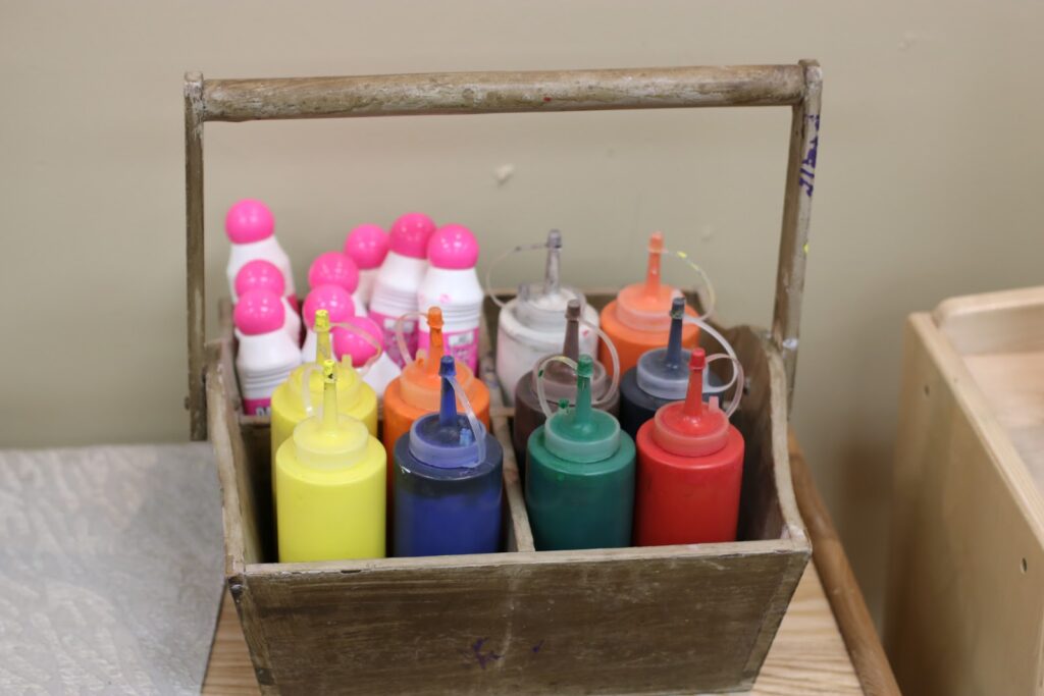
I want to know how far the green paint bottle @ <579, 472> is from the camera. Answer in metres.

Approx. 0.886 metres

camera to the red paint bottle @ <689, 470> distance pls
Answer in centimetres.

Approx. 90.0 centimetres

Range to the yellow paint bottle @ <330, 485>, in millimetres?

Approx. 875 millimetres

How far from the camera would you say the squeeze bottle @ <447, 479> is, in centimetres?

Approx. 87.4 centimetres

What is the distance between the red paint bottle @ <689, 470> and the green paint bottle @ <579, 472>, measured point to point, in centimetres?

Approx. 5.7 centimetres

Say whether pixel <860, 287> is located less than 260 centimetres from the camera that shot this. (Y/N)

Y

